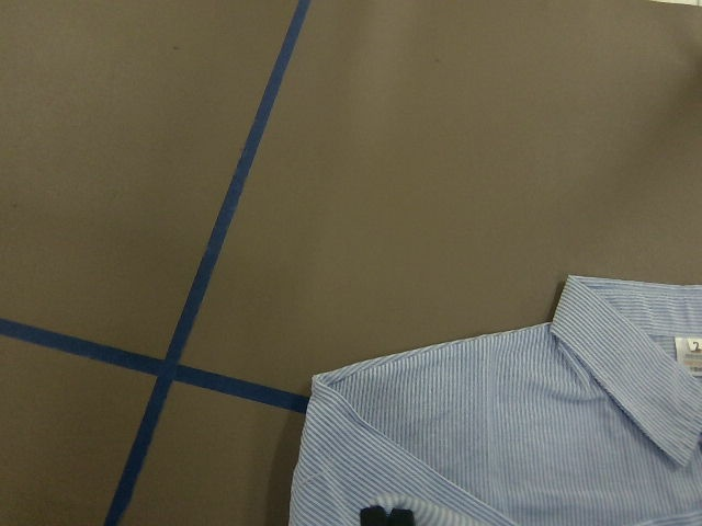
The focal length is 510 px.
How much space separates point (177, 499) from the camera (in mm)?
289

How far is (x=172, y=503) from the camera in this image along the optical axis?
0.944 feet

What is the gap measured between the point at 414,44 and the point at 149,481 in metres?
0.369

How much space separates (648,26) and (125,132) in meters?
0.437

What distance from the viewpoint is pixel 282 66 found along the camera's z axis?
1.320 feet

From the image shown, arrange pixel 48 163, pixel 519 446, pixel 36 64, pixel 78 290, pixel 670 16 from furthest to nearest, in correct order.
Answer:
pixel 670 16 → pixel 36 64 → pixel 48 163 → pixel 78 290 → pixel 519 446

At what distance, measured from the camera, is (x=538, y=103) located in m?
0.399

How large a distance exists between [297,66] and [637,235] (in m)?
0.284

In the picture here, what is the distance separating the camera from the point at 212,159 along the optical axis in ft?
1.212

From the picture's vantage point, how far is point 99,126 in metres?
0.376

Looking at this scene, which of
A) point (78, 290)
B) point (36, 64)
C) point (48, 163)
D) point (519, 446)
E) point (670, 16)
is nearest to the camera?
point (519, 446)

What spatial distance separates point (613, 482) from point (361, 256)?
204 mm

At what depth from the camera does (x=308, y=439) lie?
291mm

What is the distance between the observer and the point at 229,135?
377 millimetres

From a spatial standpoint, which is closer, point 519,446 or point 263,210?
point 519,446

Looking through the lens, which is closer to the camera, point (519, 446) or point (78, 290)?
point (519, 446)

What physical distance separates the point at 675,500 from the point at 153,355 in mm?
322

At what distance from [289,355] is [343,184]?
128mm

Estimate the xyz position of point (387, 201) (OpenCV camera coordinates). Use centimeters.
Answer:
(2.6, -4.6, 36.3)

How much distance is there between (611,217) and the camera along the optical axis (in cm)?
36.5

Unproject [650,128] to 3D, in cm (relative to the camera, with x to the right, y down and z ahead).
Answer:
(23.2, -10.7, 39.5)

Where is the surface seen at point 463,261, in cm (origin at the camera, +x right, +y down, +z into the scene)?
(7.6, -0.3, 34.8)

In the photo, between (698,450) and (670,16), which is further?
(670,16)
